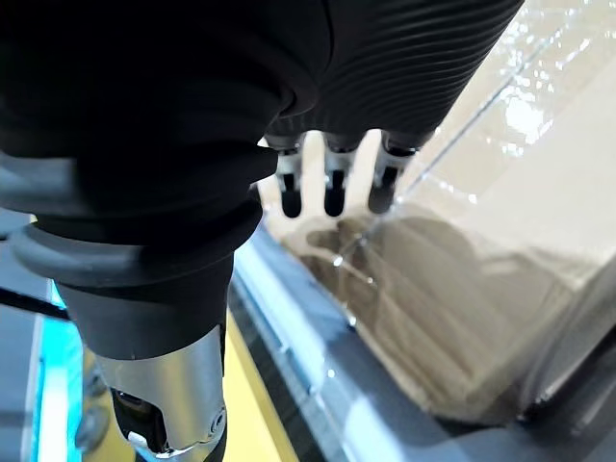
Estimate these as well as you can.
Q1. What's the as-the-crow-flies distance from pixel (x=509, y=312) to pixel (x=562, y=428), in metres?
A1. It comes to 0.066 m.

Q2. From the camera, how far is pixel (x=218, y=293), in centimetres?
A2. Looks like 6.7 cm.

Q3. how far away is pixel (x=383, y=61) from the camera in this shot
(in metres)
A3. Depth: 0.062 m.

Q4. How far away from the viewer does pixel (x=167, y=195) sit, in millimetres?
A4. It's about 47 mm away.

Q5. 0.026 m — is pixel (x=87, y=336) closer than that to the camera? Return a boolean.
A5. false

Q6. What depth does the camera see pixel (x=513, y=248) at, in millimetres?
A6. Around 131 mm.

